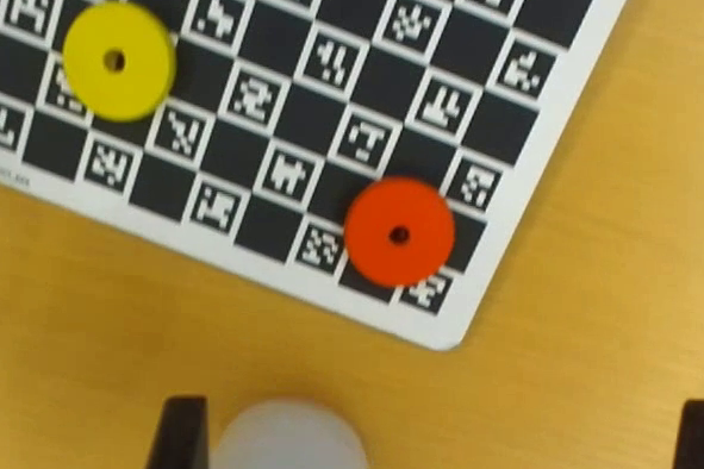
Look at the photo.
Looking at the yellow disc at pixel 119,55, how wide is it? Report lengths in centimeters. Best guess: 3.7 centimeters.
